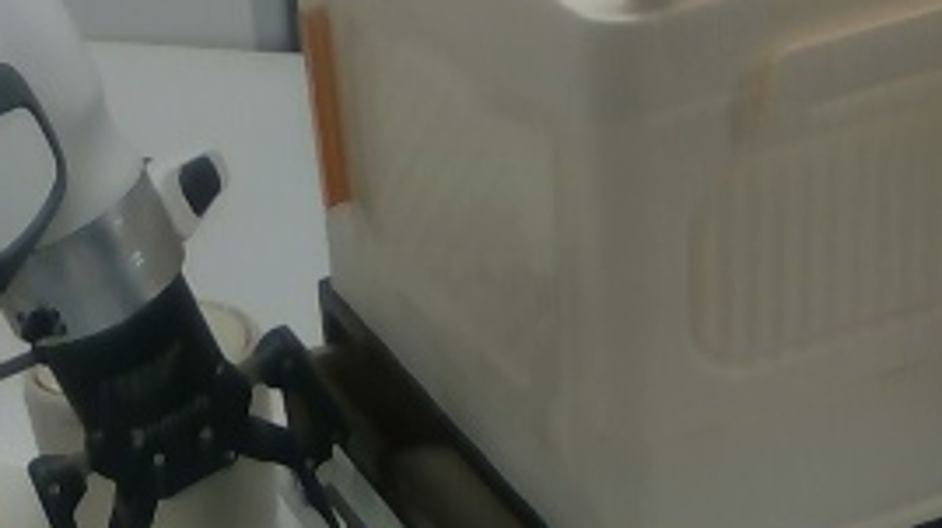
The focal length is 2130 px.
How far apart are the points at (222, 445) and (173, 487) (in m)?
0.033
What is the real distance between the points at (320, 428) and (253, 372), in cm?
4.3
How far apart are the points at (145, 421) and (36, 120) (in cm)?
16.1
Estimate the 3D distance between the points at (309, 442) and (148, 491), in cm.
8.3
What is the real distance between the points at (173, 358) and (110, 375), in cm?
2.9
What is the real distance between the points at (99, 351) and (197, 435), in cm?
7.3
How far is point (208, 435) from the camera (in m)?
0.988
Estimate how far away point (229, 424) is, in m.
0.995
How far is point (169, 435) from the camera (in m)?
0.992
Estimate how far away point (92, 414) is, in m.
0.964
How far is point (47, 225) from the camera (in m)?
0.897
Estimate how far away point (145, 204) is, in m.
0.924
